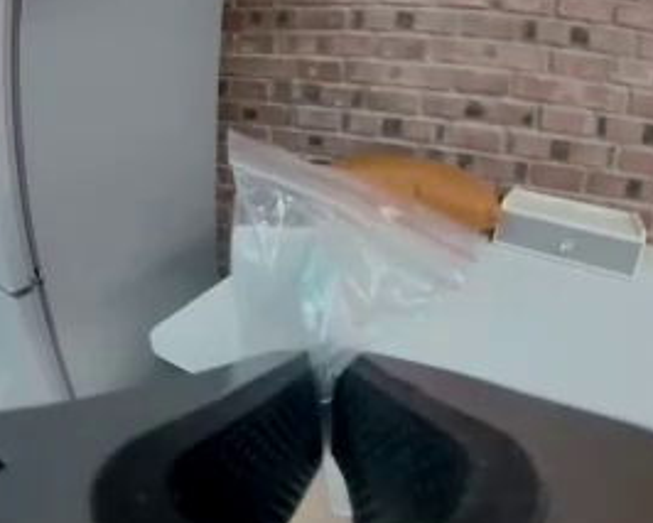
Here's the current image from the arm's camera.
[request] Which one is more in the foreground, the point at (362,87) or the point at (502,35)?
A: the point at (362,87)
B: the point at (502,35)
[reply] B
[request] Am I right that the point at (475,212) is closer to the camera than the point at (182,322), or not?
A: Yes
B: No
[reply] B
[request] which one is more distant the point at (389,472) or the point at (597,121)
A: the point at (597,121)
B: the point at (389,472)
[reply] A
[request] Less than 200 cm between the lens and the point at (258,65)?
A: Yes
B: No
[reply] A
